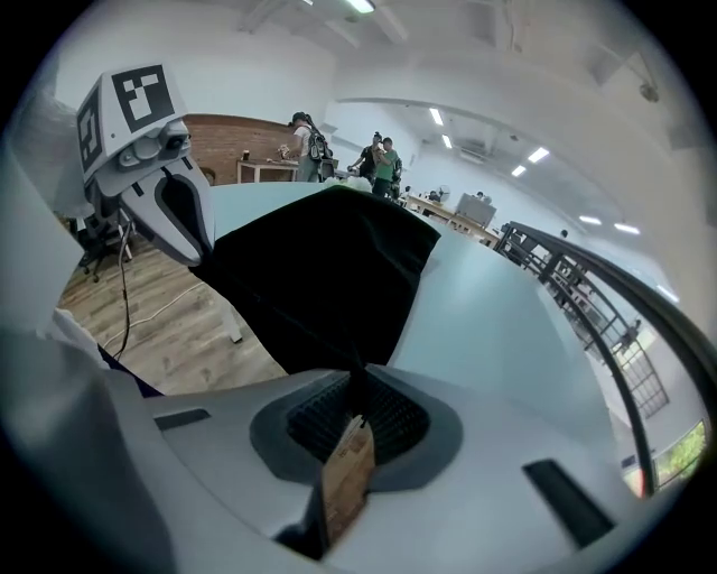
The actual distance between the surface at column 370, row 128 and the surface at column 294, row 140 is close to 218.5 cm.
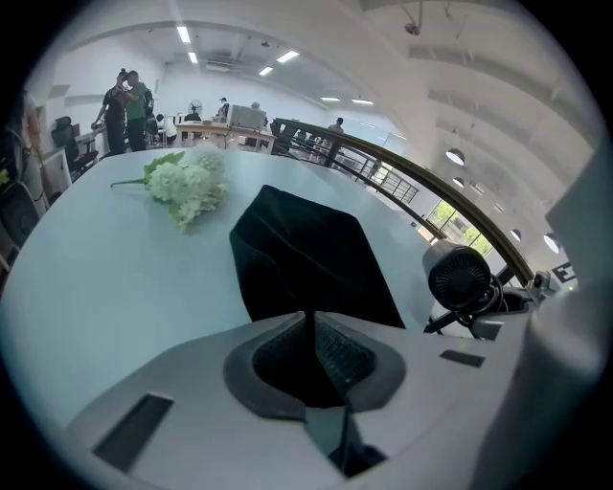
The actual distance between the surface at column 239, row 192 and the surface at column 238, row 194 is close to 1.0 cm.
